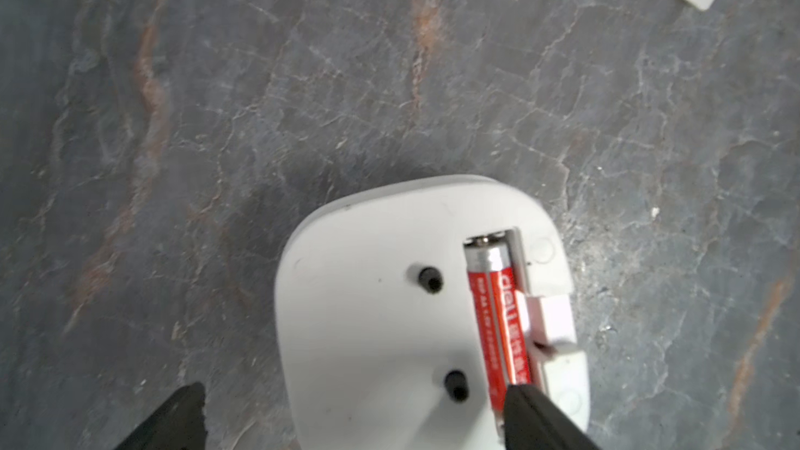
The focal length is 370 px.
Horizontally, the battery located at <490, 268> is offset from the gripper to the right.
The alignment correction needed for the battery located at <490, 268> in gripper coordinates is 4.3 centimeters to the right and 2.2 centimeters up.
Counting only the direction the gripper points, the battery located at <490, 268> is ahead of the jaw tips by 2.7 centimeters.
